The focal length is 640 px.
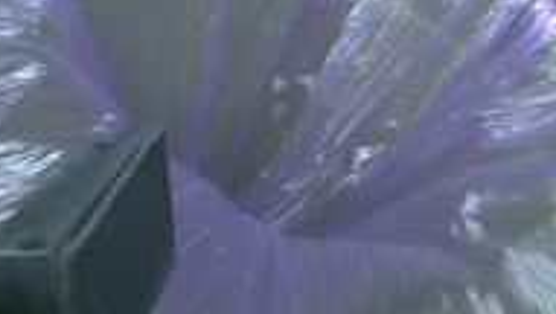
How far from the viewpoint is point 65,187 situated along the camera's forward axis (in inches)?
3.25

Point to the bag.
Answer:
(333, 120)

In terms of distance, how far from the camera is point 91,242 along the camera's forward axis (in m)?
0.074

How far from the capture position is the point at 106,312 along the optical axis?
0.258 ft

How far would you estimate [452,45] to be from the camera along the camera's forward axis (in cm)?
20.7

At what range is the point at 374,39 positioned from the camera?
220 mm

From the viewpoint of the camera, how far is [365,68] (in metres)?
0.222
